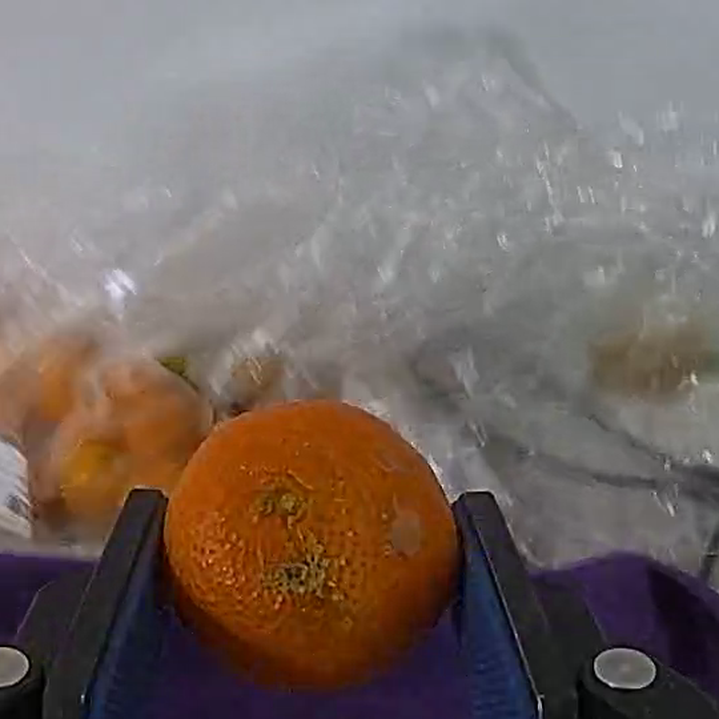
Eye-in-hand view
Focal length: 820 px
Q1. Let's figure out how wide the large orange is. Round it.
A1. The width of the large orange is 0.04 m.

